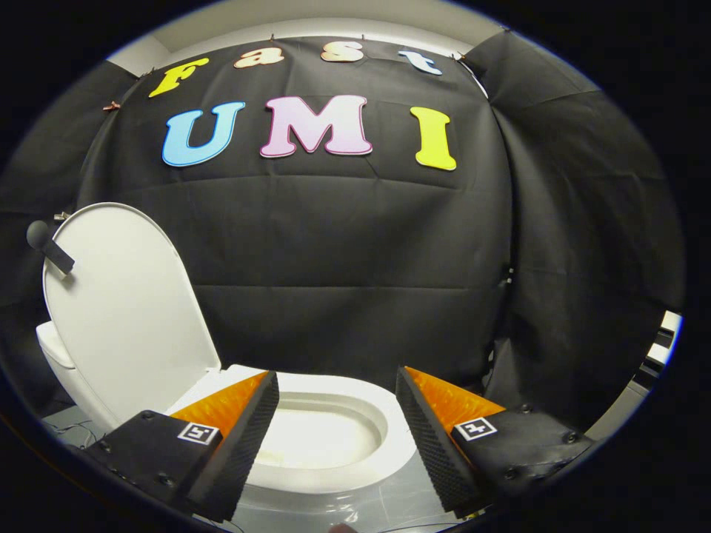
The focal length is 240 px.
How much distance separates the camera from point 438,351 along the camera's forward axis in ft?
2.74

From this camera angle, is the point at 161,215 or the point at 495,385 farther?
the point at 495,385

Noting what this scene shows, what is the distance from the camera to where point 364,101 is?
69.5 cm

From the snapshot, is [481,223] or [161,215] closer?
[161,215]

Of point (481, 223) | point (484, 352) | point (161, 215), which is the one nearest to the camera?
point (161, 215)

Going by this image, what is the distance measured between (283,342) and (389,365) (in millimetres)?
389

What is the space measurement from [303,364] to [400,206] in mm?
684

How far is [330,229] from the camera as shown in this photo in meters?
0.73

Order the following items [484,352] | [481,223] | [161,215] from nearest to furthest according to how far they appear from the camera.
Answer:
[161,215], [481,223], [484,352]

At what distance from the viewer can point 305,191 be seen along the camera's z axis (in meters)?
0.70

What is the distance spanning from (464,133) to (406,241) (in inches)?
23.11

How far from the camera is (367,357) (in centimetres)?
78.3

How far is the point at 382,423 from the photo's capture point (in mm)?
314

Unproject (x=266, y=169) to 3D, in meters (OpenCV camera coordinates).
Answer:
(-0.273, -0.355, 0.677)

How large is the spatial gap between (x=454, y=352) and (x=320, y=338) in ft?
1.76

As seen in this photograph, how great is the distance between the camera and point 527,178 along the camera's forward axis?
0.72 metres

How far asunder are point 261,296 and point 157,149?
77.5cm

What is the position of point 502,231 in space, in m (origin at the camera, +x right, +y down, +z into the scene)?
(0.573, -0.161, 0.813)

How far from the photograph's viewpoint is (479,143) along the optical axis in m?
0.77

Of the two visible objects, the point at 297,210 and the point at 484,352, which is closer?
the point at 297,210

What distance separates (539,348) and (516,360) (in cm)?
14.1

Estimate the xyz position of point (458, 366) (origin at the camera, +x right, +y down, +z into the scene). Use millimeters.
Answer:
(443, 475, 874)

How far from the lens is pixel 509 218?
0.81 metres
